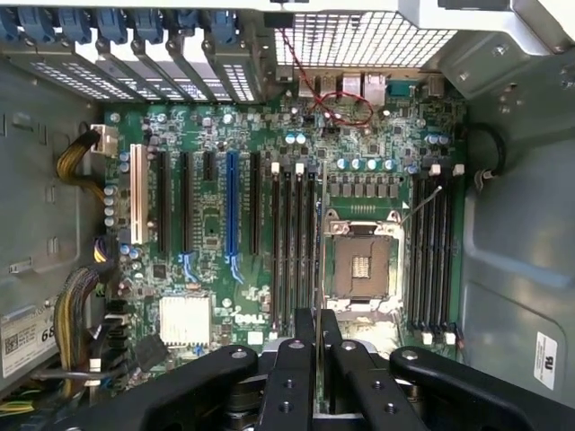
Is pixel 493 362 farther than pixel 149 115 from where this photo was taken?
No

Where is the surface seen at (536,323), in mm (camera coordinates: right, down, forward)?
(157, 66, 220)

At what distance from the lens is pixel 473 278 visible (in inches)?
11.87

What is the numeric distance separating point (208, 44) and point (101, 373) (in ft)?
0.77

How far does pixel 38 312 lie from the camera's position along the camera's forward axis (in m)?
0.25

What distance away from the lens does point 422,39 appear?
222mm

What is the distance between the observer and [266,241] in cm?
32.0

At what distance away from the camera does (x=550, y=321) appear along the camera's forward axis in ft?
0.68

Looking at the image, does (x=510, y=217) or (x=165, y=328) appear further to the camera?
(x=165, y=328)

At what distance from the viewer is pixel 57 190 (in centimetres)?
26.3

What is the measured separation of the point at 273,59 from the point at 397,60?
91 mm

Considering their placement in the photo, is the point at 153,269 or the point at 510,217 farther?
the point at 153,269

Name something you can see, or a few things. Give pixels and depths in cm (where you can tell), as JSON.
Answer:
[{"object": "CPU socket", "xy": [361, 266], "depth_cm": 31.8}, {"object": "ram", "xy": [317, 242]}]

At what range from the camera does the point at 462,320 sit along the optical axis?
0.32m

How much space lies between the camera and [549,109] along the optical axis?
206 millimetres

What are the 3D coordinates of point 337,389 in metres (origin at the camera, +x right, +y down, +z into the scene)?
(0.015, 0.050, 0.103)

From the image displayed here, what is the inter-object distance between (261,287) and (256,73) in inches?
7.16

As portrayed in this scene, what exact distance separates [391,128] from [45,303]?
0.31 metres
